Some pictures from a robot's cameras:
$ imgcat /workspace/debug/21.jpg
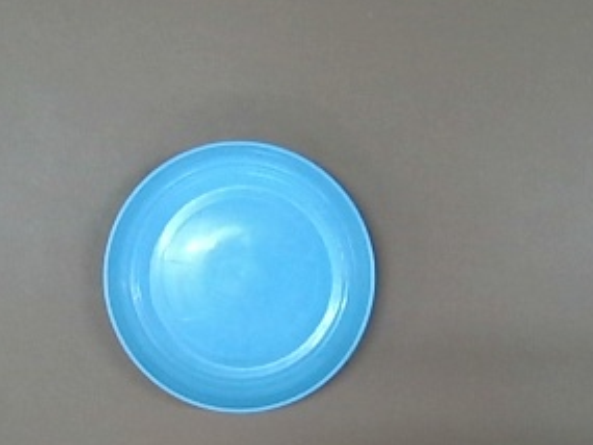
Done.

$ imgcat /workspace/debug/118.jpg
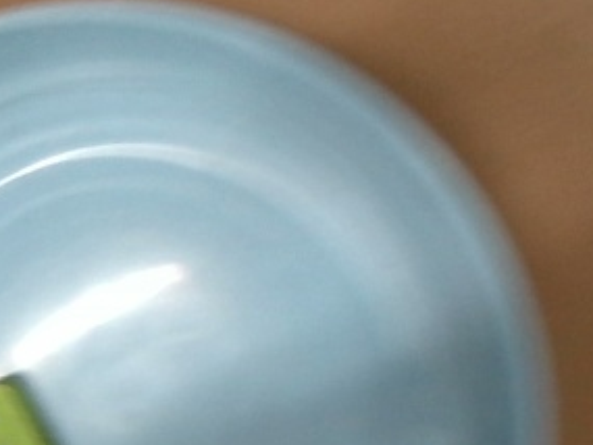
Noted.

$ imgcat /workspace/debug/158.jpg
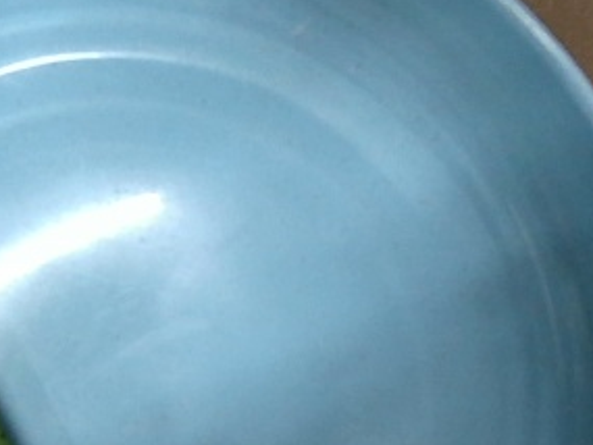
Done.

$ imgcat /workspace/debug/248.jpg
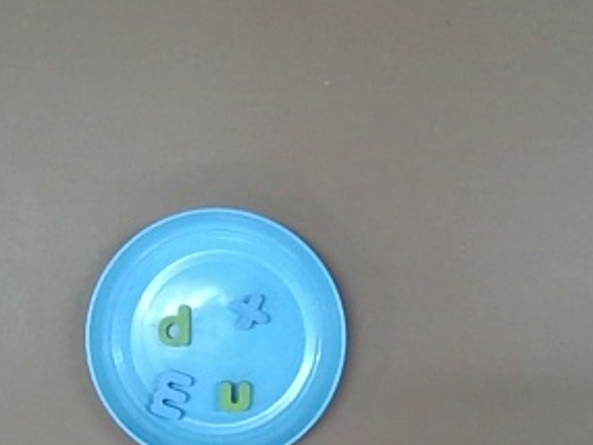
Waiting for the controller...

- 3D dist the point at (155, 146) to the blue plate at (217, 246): 3.8 inches
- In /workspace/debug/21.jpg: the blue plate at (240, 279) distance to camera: 24.2 inches
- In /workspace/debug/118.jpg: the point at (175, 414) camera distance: 8.2 inches
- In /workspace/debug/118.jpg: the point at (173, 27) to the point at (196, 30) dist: 0.2 inches
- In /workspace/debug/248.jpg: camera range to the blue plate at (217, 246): 25.2 inches
